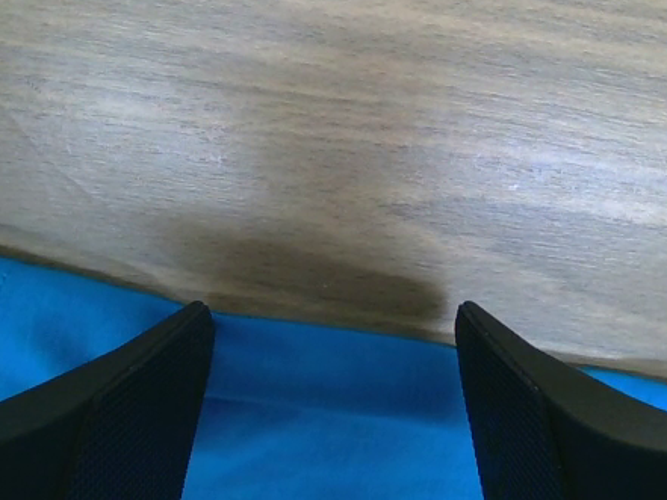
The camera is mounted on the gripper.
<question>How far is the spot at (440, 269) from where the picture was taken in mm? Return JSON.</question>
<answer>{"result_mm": 158}</answer>
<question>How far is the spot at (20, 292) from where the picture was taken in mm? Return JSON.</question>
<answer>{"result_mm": 146}</answer>
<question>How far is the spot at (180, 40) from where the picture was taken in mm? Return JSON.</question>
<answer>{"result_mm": 143}</answer>
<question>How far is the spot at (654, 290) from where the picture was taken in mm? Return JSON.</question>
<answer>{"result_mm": 164}</answer>
